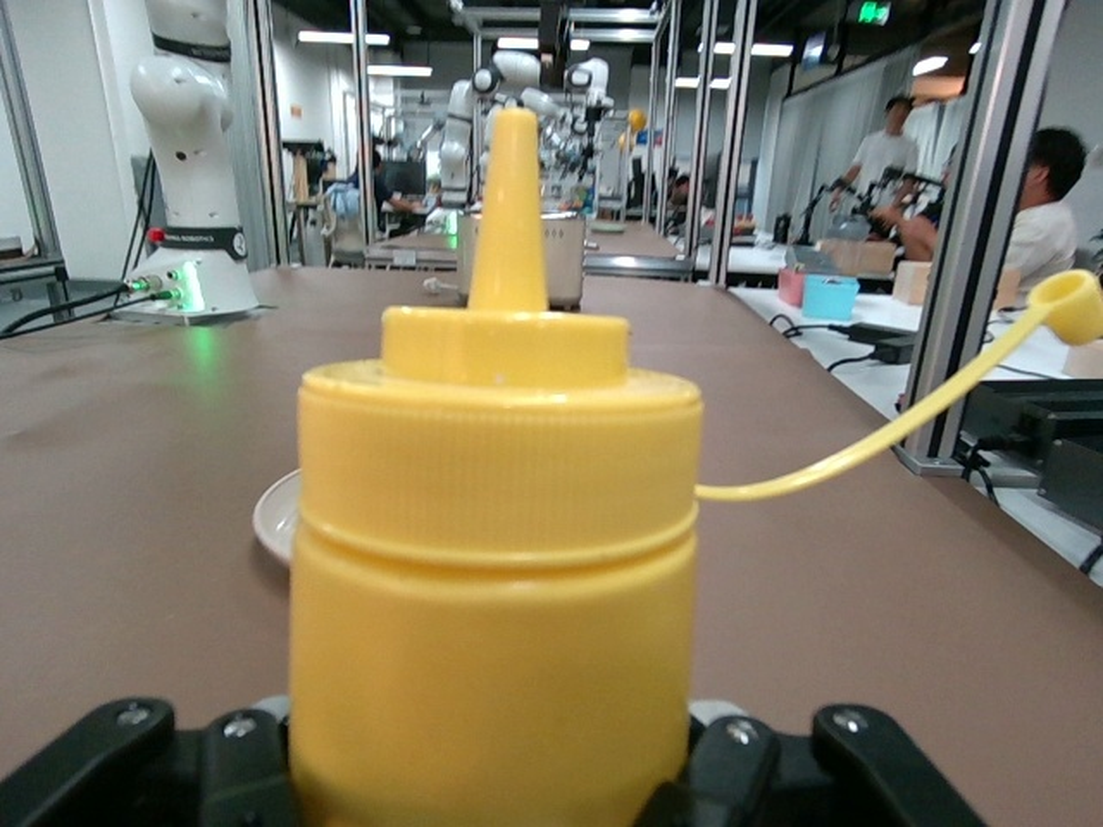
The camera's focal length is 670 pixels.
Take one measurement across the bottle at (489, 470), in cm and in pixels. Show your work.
Actual size ≈ 5.4 cm
Edge pixels: (301, 463), (695, 478)
Size in pixels = √((695 - 301)² + (478 - 463)²) = 394 px
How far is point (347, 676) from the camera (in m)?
0.08
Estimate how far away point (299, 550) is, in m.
0.09
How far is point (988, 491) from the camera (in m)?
0.57
